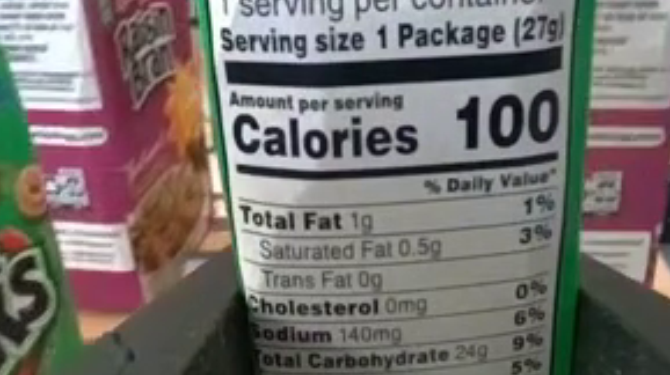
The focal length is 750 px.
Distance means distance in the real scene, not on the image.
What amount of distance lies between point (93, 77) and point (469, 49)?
17.4 centimetres

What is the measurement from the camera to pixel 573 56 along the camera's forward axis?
0.067 metres

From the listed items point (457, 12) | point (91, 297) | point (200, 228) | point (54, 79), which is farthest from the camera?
point (200, 228)

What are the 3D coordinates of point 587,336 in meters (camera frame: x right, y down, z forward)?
(0.029, 0.017, 0.086)

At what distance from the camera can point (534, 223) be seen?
75mm

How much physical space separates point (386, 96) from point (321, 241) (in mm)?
17

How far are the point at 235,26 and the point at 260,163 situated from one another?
0.014 metres

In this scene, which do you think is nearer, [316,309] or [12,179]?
[316,309]

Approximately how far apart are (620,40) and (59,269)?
0.488 feet

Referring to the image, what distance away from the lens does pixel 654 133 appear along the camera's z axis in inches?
8.07

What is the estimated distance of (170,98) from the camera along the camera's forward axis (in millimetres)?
268

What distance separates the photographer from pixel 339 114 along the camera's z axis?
0.229 ft

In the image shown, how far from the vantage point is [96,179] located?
232 millimetres

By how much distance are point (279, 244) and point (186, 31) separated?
220mm

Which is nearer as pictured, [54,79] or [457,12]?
[457,12]

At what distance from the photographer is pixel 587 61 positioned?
69 millimetres

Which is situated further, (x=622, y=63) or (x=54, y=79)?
(x=54, y=79)

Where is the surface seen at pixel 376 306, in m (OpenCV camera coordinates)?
(0.004, 0.012, 0.079)

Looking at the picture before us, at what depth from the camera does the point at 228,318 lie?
8.1 centimetres

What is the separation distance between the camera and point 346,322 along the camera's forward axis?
0.080 meters

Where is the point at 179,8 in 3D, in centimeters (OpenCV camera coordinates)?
(-5.7, -6.7, 27.4)

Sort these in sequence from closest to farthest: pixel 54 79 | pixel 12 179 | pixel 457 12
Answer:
pixel 457 12 < pixel 12 179 < pixel 54 79
